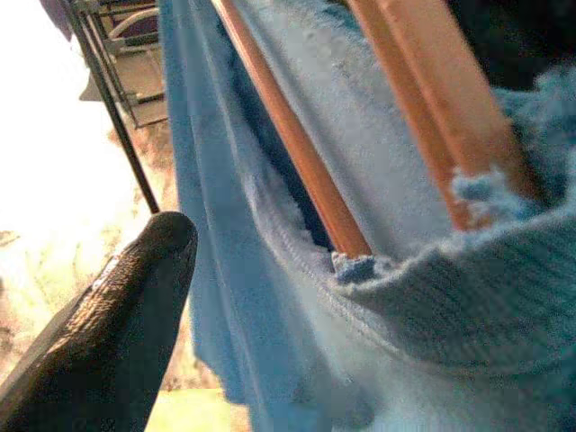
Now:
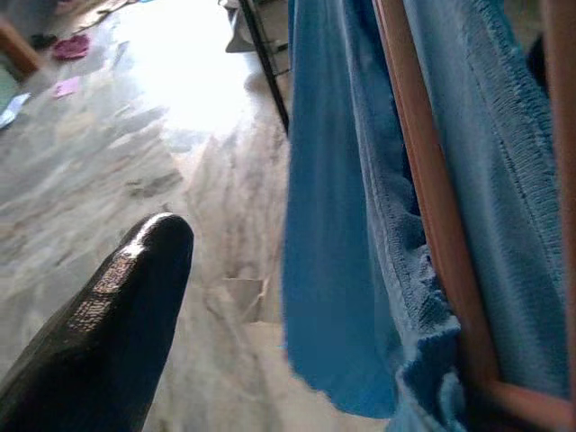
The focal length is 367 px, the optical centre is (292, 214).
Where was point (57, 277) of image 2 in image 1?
out of view
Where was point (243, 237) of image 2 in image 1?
hidden
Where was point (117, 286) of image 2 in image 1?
on the gripper
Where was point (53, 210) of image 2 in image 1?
out of view
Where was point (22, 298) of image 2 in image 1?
out of view
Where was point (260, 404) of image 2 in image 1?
out of view
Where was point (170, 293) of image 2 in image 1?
on the gripper
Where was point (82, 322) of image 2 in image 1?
on the gripper
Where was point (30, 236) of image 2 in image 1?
out of view
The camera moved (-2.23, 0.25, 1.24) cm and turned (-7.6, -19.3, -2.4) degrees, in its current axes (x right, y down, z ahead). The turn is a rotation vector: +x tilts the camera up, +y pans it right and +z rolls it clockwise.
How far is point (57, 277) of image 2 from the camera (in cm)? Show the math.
In image 1: out of view, so can't triangulate
Depth ≈ 102.6 cm
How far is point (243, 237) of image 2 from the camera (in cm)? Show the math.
In image 1: hidden, so can't triangulate
Depth ≈ 94.4 cm
